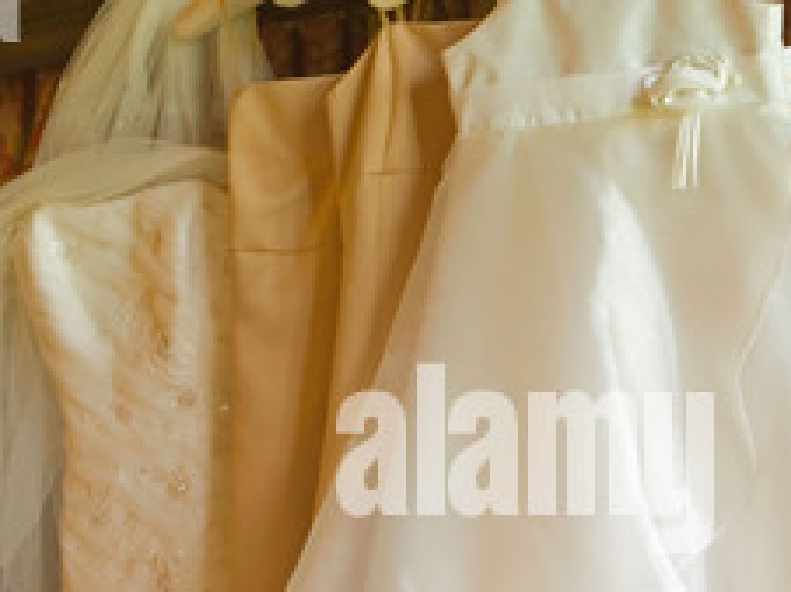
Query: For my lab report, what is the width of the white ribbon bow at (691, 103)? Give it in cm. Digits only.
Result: 5.5
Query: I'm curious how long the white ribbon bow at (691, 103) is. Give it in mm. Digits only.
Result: 102
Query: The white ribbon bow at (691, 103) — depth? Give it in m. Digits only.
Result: 2.097
